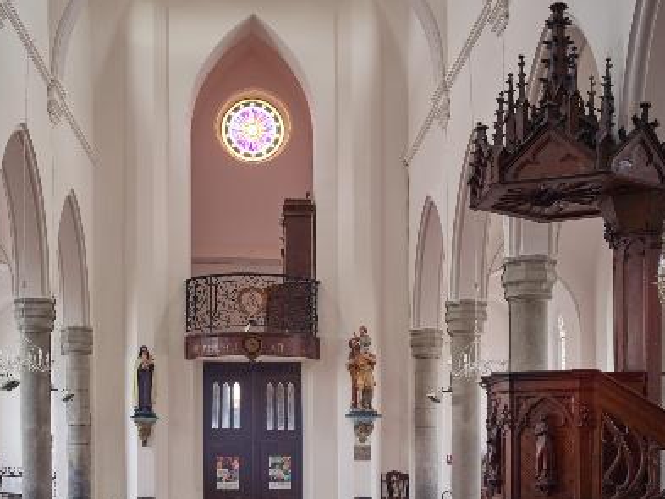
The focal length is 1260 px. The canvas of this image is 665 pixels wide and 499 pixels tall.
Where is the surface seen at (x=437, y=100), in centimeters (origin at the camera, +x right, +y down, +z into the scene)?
(183, -260, 2218)

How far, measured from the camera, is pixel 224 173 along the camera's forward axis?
28.9 m

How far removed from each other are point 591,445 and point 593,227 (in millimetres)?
16704

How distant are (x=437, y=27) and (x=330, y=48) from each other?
19.2 feet

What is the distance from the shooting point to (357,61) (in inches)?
1067

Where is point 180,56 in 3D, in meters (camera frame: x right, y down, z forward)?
(-3.29, -4.17, 27.20)

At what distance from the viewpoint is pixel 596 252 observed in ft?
87.6

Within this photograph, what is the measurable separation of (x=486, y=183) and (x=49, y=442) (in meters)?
12.4

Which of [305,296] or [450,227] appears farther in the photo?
[305,296]

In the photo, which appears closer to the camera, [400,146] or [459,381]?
[459,381]

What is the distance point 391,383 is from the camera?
1043 inches

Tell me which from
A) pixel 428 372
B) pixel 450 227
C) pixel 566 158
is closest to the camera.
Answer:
pixel 566 158

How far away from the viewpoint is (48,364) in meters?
21.0

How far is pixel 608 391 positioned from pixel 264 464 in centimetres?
1841

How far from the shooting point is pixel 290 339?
83.9 ft

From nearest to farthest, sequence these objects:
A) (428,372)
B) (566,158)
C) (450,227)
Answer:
(566,158) < (450,227) < (428,372)

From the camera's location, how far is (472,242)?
2027 centimetres

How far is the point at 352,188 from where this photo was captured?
26835mm

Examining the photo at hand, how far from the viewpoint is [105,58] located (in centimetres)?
2680

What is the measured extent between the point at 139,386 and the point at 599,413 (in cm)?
1780

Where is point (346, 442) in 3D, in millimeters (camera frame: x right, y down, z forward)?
(282, 4032, 26202)

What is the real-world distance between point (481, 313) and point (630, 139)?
1088cm
